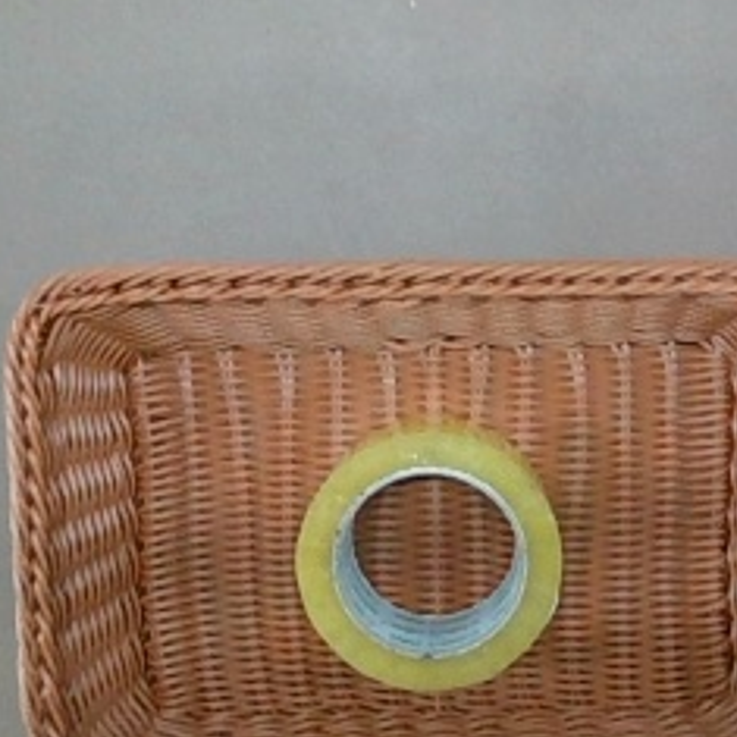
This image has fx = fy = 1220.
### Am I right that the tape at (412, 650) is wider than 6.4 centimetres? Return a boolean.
true

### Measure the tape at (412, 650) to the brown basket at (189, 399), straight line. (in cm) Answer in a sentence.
I'd say 15.2 centimetres.

